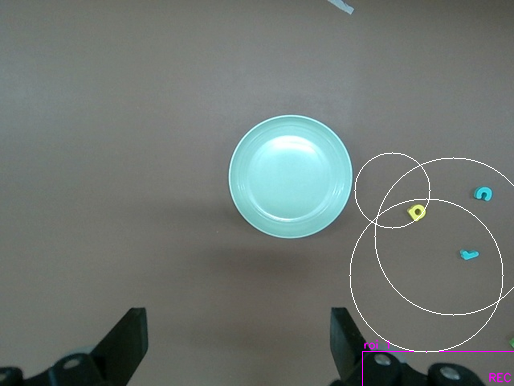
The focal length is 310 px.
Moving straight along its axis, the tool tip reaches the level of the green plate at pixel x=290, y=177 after 36 cm.
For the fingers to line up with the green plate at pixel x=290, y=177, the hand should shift 6 cm right.
